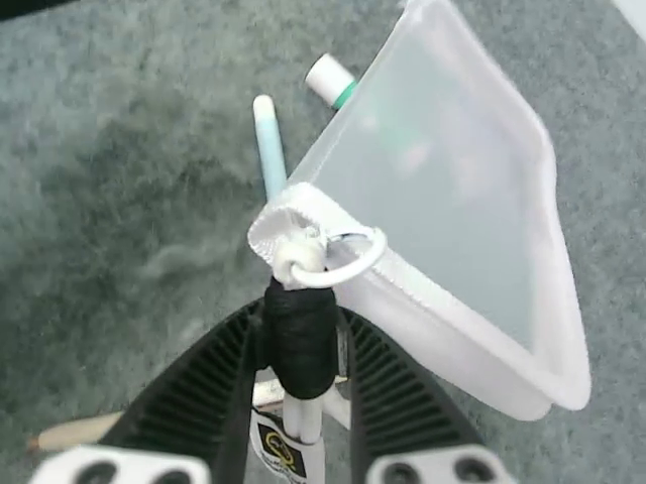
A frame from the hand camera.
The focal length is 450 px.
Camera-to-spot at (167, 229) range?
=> roughly 23.2 cm
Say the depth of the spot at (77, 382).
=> roughly 20.9 cm
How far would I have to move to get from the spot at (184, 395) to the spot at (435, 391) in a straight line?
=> roughly 5.1 cm
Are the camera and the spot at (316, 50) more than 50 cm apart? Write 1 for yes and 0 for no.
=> 0
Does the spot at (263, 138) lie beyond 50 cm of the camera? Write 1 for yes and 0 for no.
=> 0
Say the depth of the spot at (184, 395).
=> roughly 9.1 cm
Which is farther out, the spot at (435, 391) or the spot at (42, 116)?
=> the spot at (42, 116)
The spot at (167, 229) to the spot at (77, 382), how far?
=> roughly 8.1 cm
